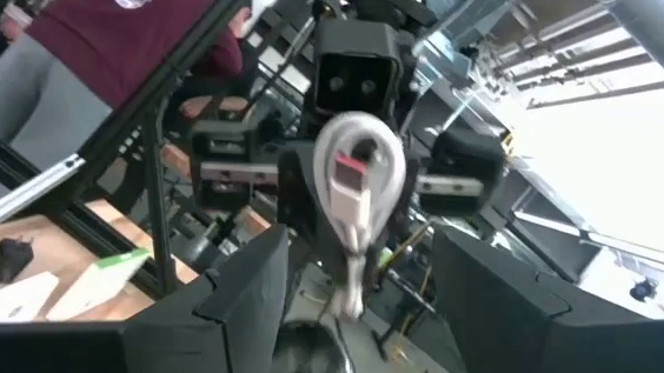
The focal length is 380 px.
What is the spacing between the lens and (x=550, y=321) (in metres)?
0.06

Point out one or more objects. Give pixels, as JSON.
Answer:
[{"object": "table", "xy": [86, 254]}]

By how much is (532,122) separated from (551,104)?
0.48 meters

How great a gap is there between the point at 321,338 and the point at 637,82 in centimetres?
309.4

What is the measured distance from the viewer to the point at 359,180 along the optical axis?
0.15 m

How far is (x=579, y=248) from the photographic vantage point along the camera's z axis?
4485 millimetres

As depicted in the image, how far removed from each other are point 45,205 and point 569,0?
8.803 feet

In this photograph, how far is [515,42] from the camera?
9.377 feet

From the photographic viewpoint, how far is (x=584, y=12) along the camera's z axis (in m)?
2.20

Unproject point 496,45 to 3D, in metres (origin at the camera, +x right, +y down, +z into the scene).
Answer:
(1.324, -1.138, 3.045)

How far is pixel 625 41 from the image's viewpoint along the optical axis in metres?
2.23

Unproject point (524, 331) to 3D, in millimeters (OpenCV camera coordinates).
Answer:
(34, 25, 67)

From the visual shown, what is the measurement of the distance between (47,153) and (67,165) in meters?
0.97

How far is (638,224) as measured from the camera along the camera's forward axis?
3.34m

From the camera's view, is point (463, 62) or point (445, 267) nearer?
point (445, 267)

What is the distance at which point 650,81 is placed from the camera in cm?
236.6

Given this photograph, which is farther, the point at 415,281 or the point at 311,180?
the point at 415,281

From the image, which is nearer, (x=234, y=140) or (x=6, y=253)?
(x=234, y=140)
